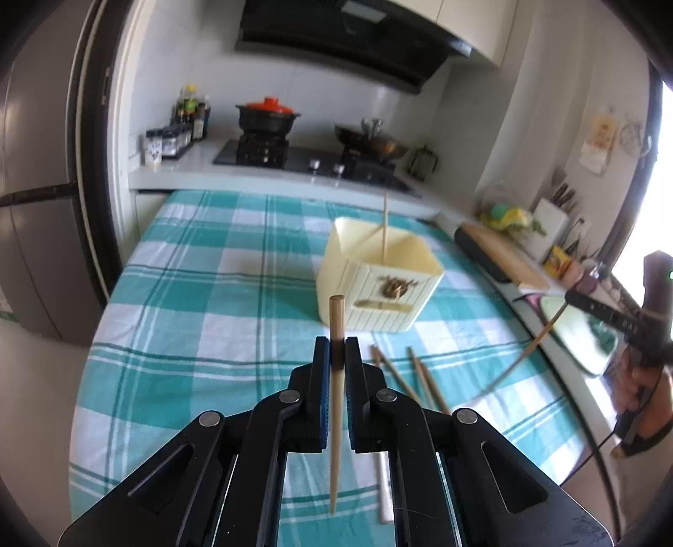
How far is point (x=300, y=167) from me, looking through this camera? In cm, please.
82.4 cm
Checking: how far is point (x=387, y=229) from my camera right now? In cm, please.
43.4 cm
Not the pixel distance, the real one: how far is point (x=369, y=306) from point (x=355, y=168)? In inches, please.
28.9 in
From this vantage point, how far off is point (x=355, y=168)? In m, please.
0.937 m
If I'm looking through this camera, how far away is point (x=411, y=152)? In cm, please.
126.9 cm
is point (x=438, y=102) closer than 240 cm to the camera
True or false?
true
